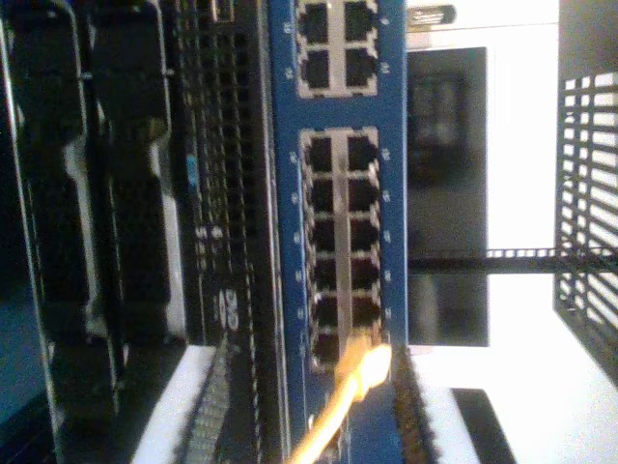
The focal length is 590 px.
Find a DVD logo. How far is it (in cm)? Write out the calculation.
Pixel: (228, 299)
Edges: (227, 289), (230, 329)
Apparent span = √((230 − 227)² + (329 − 289)²) = 40 px
Real span ≈ 1.4 cm
Depth = focal length × real span ÷ apparent span = 590 × 1.4 ÷ 40 = 20.6 cm
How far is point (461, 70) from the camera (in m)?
2.081
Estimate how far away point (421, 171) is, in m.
2.160
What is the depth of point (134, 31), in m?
0.187
